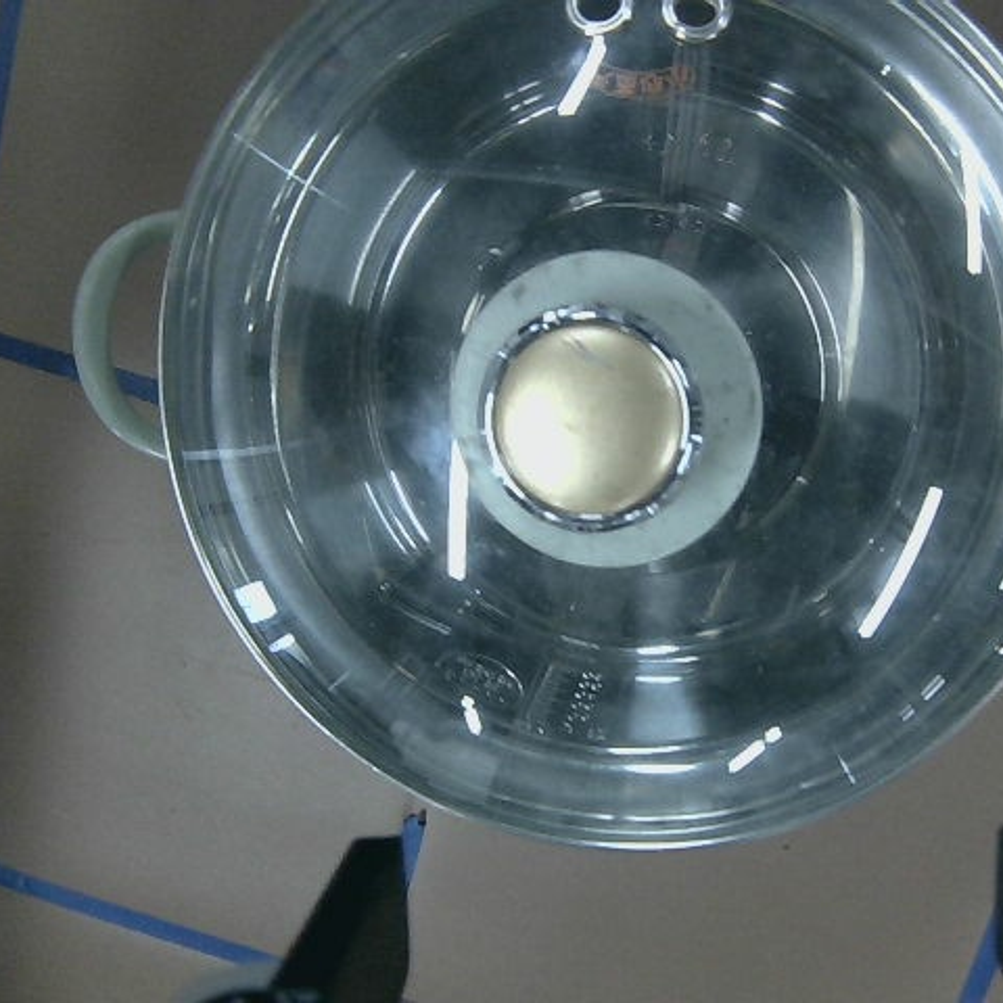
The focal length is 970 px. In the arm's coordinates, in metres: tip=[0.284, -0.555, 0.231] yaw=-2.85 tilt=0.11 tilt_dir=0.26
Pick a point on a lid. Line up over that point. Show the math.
Lid: pixel (634, 354)
Where the gripper would land: (713, 631)
Error right in the image ≈ -0.013 m
Error up in the image ≈ 0.085 m
Image right, in the arm's axes = (cos(yaw), sin(yaw)) = (cos(-2.85), sin(-2.85)) = (-0.958, -0.287)
Image up, in the arm's axes = (-sin(yaw), cos(yaw)) = (0.287, -0.958)
Move = error right × image right + error up × image up = -0.013 × (-0.958, -0.287) + 0.085 × (0.287, -0.958) = (0.037, -0.078) m
New position = tip + move = (0.284, -0.555) + (0.037, -0.078) = (0.321, -0.633) m
Length of the move = √(0.037² + (-0.078)²) = 0.086 m
Lined up before moving (within 0.02 m)? 0.086 ≥ 0.02, so no
